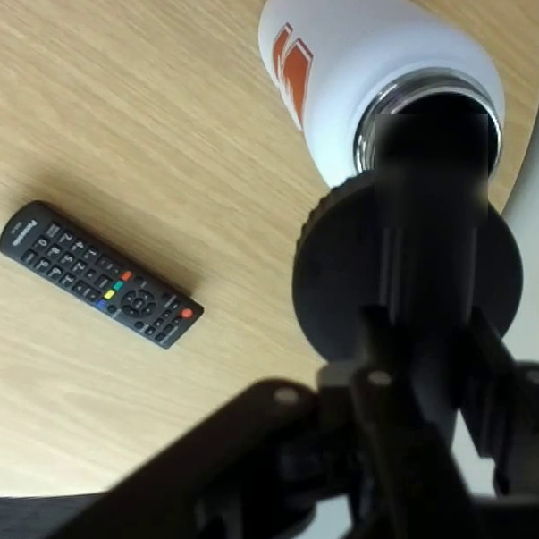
- Could you estimate how far the remote located at (46, 242) is from the camera (centimetres)? Round it.
= 47
- How long is the remote located at (46, 242), measured along its longest visible side (centimetres)? Round it.
= 16
